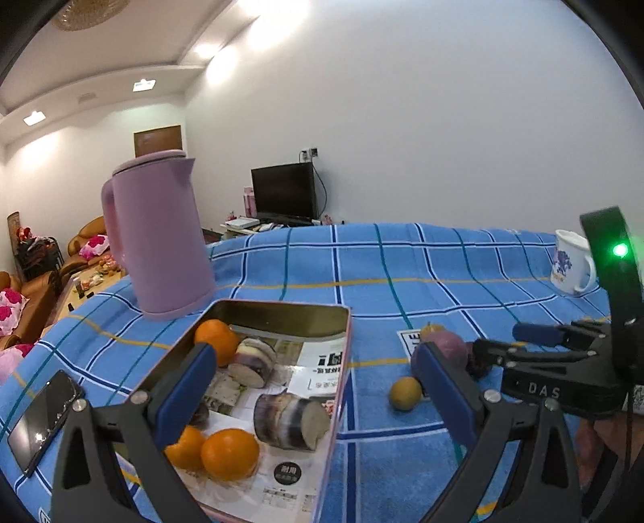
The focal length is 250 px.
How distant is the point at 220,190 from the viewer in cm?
300.1

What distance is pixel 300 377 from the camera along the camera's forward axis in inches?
8.35

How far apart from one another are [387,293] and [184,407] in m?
0.30

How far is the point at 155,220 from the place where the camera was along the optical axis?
26.6 centimetres

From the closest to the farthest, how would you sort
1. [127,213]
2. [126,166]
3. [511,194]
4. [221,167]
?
1. [126,166]
2. [127,213]
3. [511,194]
4. [221,167]

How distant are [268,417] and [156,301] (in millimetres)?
261

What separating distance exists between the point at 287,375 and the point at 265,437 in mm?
84

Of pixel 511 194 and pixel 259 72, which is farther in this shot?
pixel 259 72

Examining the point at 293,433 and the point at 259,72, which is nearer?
the point at 293,433

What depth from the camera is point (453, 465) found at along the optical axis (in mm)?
112

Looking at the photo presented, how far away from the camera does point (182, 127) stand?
3.34m

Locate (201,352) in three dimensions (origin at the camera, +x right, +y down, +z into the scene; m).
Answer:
(-0.051, 0.035, 0.099)

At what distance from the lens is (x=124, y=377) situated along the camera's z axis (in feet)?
0.63

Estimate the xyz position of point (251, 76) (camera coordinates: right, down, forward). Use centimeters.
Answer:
(-67.0, -209.1, 189.6)

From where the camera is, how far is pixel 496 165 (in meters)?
0.95

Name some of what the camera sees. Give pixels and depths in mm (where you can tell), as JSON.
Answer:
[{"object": "tin box", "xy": [342, 362]}, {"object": "dark television", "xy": [285, 193], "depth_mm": 1959}]

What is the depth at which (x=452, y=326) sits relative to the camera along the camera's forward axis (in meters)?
0.25

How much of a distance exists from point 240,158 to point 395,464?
2.90m
